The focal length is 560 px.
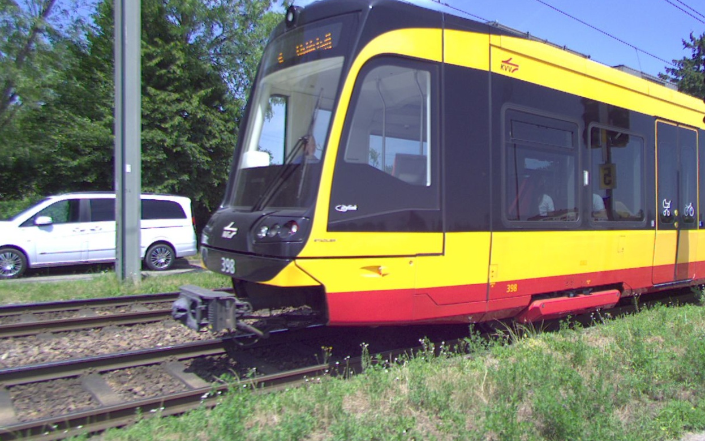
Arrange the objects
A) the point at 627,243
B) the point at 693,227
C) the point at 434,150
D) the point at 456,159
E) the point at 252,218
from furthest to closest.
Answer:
1. the point at 693,227
2. the point at 627,243
3. the point at 456,159
4. the point at 434,150
5. the point at 252,218

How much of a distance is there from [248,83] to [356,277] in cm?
231

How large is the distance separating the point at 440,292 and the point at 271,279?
1.67 metres

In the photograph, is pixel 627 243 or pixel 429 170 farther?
pixel 627 243

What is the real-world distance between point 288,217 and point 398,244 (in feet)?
3.49

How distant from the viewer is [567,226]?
6.35m

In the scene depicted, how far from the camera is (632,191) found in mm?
7656

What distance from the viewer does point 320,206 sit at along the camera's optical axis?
483 cm

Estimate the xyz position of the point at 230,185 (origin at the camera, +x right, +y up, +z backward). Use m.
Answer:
(-1.17, 0.32, -5.49)

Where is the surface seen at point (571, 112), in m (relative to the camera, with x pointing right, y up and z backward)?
(2.57, 1.22, -6.41)

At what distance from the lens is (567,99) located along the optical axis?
257 inches

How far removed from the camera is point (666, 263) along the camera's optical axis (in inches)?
317

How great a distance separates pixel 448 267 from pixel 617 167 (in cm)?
481

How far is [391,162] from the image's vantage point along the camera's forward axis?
5232 mm

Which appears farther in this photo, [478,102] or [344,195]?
[478,102]

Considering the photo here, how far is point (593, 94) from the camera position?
6.82 metres

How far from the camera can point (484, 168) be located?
5.60m

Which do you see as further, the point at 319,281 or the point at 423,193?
the point at 423,193

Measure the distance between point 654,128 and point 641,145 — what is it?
1.47ft

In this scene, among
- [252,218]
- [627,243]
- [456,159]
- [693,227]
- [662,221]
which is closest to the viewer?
[252,218]

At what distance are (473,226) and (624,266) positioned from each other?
3.11 meters

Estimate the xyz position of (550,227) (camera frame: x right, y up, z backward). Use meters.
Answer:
(2.24, -0.07, -6.19)

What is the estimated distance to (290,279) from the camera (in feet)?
15.5
